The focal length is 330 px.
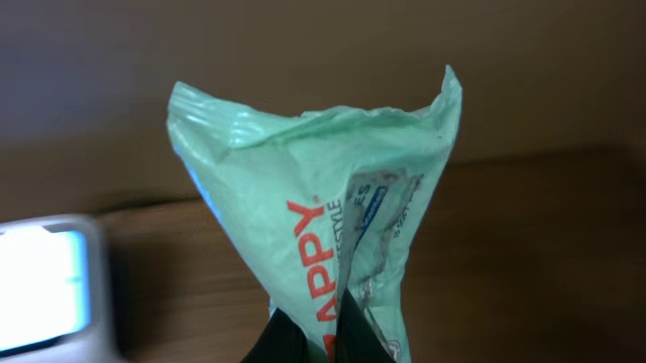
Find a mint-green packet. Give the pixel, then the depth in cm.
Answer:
(304, 203), 7.0 cm

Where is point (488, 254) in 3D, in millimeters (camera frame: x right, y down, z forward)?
(197, 87, 382)

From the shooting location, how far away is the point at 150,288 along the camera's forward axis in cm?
31.1

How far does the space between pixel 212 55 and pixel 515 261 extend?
15.26 inches

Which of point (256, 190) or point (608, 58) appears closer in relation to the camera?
point (256, 190)

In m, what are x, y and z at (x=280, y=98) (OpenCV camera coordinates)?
(-0.030, -0.062, 0.249)

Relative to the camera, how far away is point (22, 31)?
0.536 feet

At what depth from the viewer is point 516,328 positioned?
34.3 centimetres

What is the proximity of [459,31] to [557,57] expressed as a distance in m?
0.125

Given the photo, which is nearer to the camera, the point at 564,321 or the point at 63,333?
the point at 63,333

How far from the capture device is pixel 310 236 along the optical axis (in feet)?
0.227

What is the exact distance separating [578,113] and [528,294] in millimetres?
225

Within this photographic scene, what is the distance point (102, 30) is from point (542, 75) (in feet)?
1.149

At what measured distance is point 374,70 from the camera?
24.6cm

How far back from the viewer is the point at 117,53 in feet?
0.608

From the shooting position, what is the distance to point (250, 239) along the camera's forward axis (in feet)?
0.231

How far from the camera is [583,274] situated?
38.6 cm

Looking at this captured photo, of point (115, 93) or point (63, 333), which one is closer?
point (115, 93)
